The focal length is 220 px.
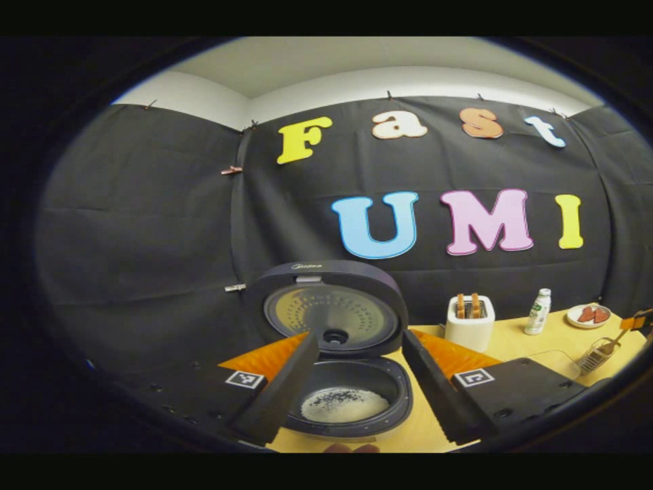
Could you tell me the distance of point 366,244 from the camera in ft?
2.602

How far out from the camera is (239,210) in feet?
3.286

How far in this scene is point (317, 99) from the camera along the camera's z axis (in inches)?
35.44

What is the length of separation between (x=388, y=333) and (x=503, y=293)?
0.618 metres

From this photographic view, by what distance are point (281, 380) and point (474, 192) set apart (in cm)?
81.7

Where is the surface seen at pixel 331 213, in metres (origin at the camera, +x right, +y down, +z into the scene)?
(0.018, -0.142, 0.848)

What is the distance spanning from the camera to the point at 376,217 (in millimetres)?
775

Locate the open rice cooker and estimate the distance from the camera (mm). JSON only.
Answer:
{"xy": [324, 319], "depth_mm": 335}

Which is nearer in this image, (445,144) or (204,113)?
(445,144)

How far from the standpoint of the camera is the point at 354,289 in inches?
10.47

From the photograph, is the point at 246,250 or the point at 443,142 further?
the point at 246,250

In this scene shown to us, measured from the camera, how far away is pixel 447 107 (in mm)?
612

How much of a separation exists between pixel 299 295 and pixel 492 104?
39.98 inches

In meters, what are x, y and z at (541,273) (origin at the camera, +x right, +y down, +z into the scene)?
(0.791, 0.122, 0.504)

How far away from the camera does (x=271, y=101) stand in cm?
101.5

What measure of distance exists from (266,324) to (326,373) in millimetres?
156

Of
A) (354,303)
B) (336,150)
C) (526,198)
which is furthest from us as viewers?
(336,150)

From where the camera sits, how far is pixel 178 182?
2.500ft
